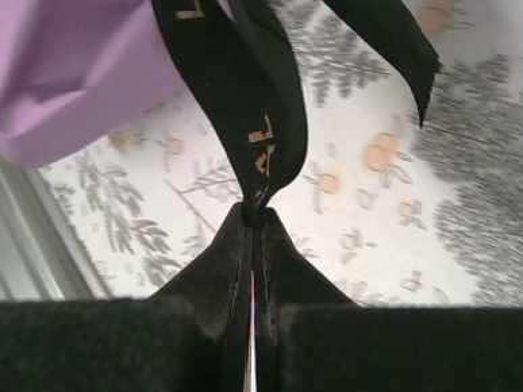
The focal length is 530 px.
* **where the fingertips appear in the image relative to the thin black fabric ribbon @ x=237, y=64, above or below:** Below.
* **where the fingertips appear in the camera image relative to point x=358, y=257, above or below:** Above.
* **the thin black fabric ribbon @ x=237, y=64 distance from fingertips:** 1.7in.
